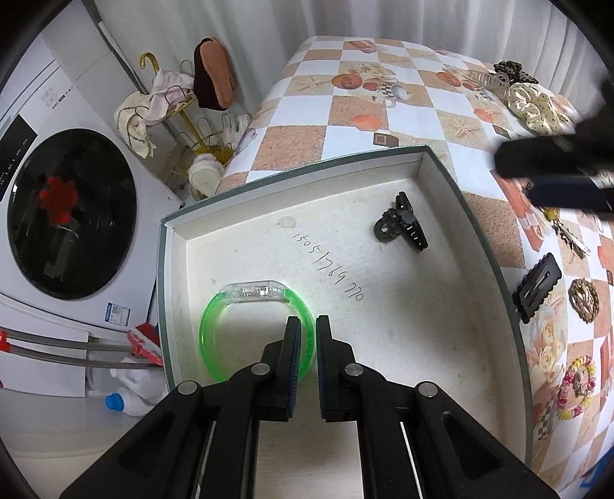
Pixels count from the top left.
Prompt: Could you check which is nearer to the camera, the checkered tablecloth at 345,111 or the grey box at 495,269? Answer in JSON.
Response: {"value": "grey box"}

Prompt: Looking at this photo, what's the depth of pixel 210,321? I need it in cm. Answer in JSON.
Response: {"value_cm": 15.0}

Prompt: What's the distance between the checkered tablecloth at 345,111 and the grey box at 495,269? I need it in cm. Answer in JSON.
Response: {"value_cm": 21.3}

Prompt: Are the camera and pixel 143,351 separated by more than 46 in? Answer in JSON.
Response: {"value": false}

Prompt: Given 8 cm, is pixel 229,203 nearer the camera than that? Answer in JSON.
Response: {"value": false}

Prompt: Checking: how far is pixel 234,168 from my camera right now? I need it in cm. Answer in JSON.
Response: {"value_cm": 21.1}

